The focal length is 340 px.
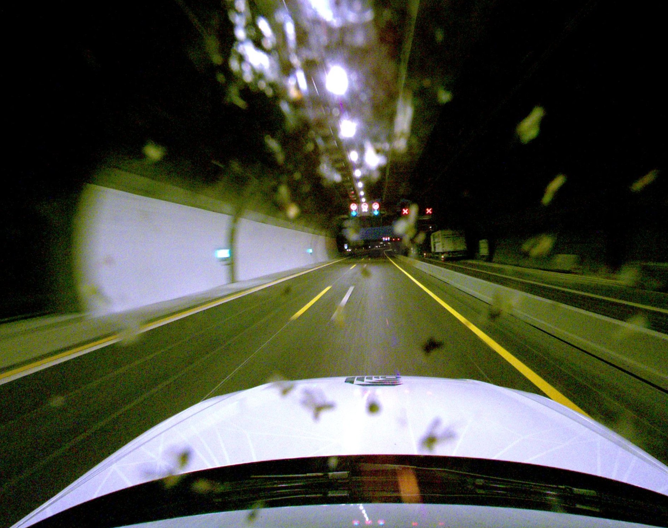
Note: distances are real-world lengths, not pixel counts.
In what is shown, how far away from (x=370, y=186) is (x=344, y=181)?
7.32 m

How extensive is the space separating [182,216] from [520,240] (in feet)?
70.9

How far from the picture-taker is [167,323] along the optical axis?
7.68m

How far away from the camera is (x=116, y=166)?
27.8 feet

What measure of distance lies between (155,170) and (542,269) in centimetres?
1828

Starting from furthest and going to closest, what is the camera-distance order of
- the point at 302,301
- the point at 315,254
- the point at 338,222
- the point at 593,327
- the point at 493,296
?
the point at 338,222 → the point at 315,254 → the point at 302,301 → the point at 493,296 → the point at 593,327

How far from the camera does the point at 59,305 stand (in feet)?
27.9

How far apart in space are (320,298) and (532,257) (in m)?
16.9

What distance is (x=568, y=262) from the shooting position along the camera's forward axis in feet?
55.0

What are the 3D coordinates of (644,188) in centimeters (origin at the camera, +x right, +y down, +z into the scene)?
(1146, -274, 1151)

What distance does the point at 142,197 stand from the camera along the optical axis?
9.84 m

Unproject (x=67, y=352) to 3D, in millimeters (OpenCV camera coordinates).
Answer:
(-4013, 1308, 5760)

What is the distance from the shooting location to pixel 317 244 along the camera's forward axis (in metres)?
39.1

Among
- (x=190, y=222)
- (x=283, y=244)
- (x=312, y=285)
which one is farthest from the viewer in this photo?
(x=283, y=244)

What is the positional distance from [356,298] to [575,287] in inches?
299

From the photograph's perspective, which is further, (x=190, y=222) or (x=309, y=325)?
(x=190, y=222)

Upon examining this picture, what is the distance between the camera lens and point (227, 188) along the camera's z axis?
1393cm

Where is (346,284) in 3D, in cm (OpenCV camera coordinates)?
(58, 83, 1462)

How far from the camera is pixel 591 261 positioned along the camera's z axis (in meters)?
15.2

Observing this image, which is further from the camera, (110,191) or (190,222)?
(190,222)

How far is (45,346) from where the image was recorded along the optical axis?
5974 mm

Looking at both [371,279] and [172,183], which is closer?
[172,183]

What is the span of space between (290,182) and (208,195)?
7307 mm
